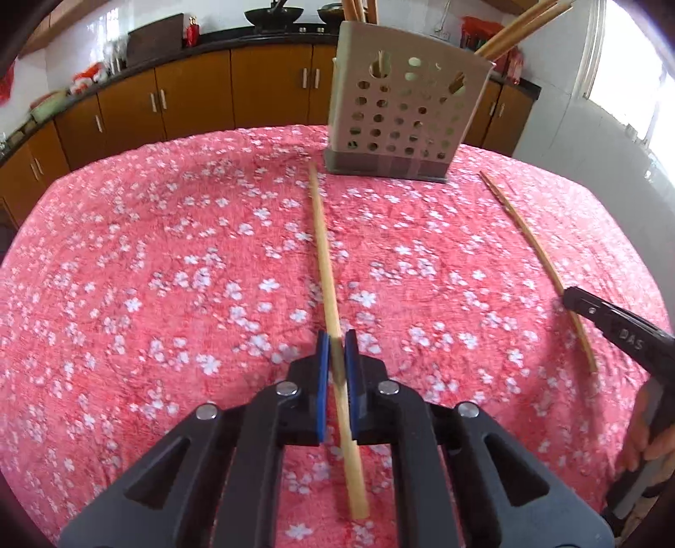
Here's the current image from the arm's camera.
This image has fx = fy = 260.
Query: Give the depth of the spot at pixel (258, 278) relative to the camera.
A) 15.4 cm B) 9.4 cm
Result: A) 15.4 cm
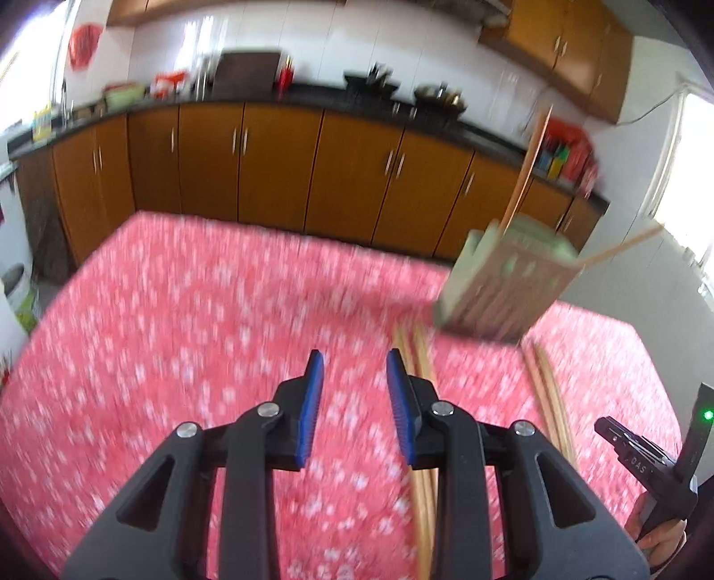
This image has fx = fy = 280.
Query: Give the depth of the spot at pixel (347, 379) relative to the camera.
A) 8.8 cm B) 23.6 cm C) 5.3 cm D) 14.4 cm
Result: B) 23.6 cm
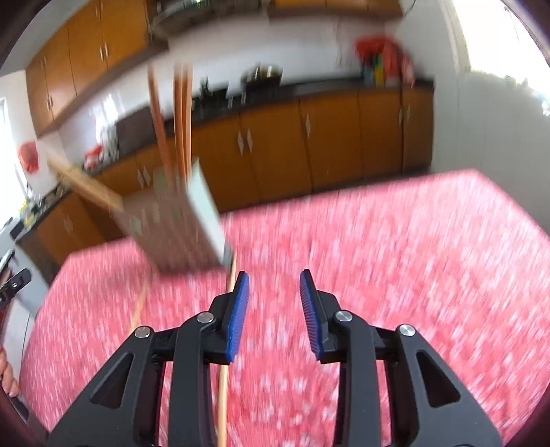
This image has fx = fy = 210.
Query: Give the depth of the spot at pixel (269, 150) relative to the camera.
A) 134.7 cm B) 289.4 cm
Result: A) 134.7 cm
